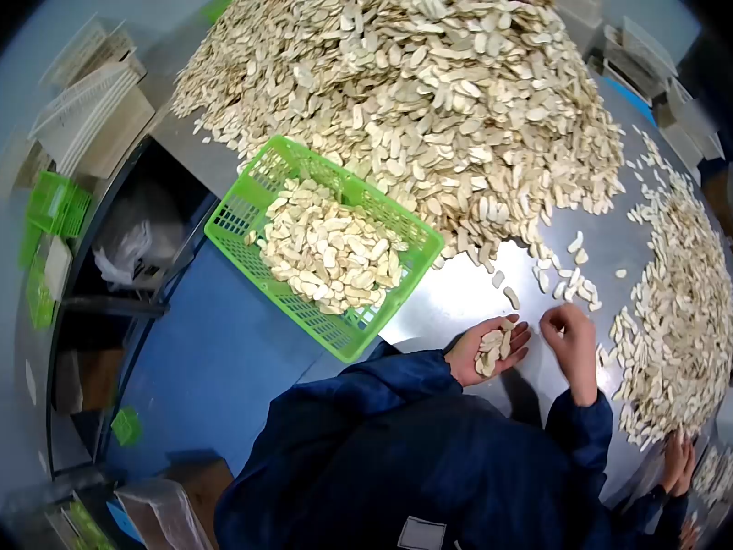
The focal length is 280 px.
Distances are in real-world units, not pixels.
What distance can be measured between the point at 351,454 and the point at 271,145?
1.563ft

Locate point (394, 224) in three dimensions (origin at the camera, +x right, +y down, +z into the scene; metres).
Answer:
(0.046, -0.084, 0.461)

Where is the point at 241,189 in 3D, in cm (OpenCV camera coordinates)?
(-21.7, -15.3, 44.5)

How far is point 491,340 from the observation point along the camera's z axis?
37.4 cm

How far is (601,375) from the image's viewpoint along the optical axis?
1.234ft

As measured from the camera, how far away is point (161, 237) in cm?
107.6

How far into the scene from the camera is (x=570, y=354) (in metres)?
0.268

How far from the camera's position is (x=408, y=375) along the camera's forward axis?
357 mm

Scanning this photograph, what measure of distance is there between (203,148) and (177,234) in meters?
0.876

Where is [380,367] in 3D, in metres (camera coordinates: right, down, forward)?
(0.020, 0.129, 0.378)

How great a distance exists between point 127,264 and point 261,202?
871 mm

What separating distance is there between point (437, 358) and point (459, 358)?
34 millimetres

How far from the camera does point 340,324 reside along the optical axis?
0.461 metres

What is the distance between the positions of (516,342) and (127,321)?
1.720 m

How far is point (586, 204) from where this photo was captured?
0.444 meters

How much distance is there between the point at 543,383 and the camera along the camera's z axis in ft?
1.309

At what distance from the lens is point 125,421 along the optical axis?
1169 mm

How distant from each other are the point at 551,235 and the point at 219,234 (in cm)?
59.8
